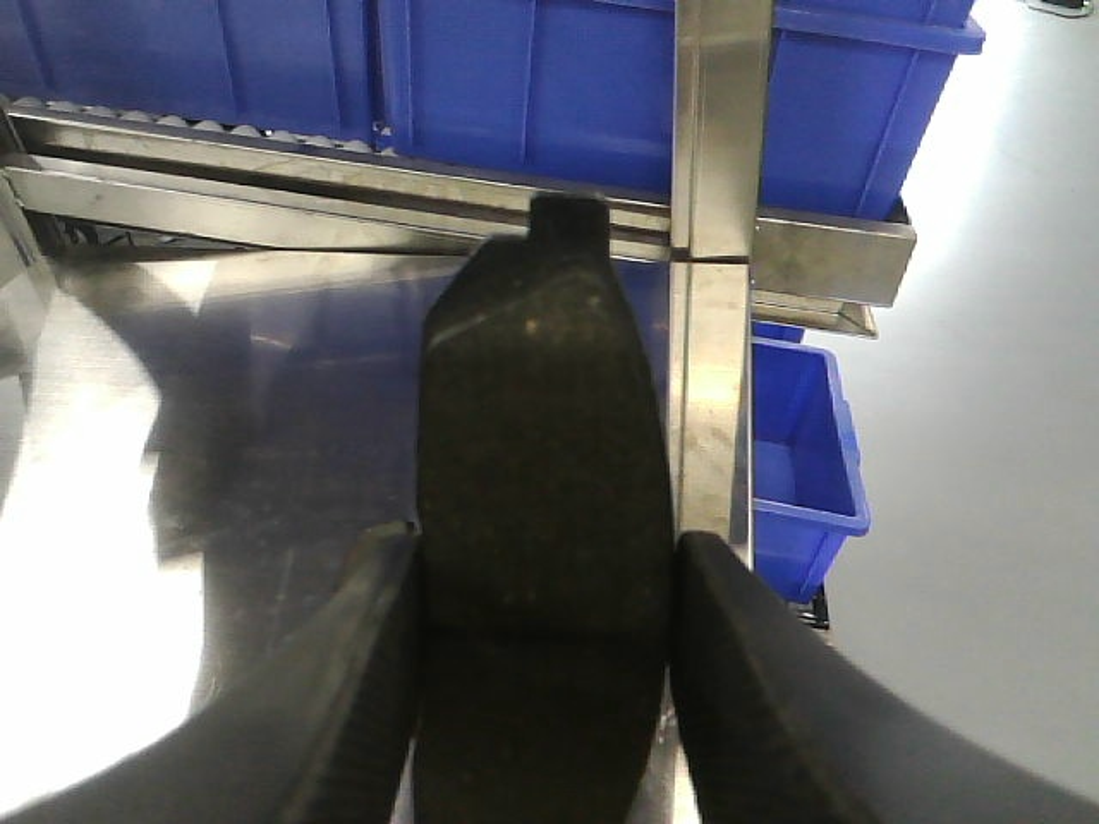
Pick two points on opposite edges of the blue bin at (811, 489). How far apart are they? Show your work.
Real span ~ 37.9 cm
Edges: (810, 347), (812, 594)
Span in the image = sqrt((812 - 810)**2 + (594 - 347)**2) = 247 px
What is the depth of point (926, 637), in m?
1.336
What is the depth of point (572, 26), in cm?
67.5
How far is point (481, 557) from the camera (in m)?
0.112
